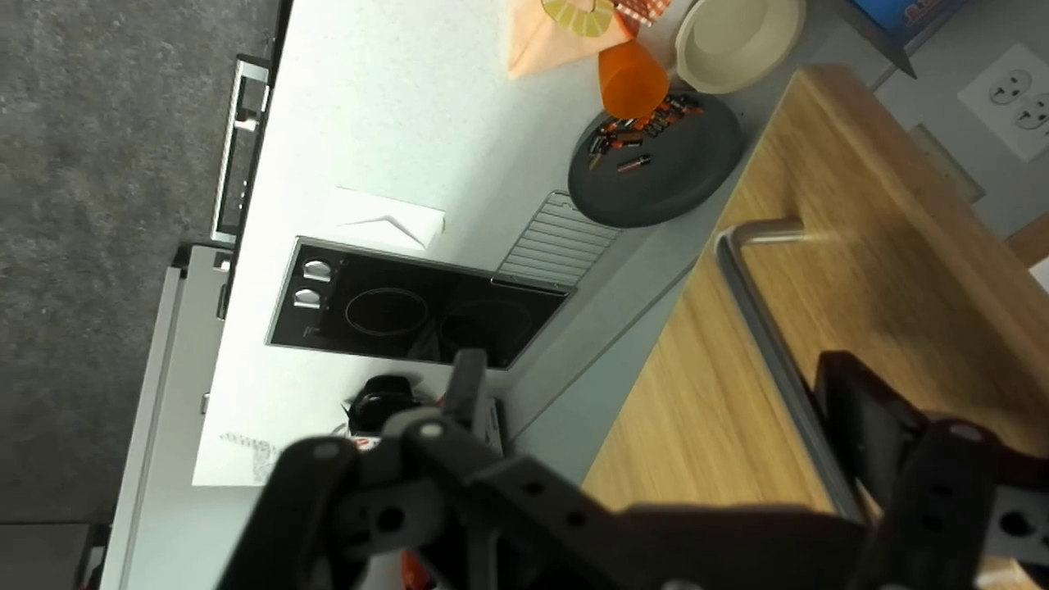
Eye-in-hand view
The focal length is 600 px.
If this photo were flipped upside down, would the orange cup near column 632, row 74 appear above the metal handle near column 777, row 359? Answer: no
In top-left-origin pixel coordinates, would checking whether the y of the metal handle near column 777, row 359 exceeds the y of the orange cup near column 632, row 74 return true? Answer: yes
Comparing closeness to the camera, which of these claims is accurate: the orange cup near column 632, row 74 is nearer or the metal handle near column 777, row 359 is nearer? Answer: the metal handle is nearer
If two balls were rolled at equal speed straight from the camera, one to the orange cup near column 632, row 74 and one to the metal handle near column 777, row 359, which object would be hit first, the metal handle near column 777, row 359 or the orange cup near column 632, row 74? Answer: the metal handle
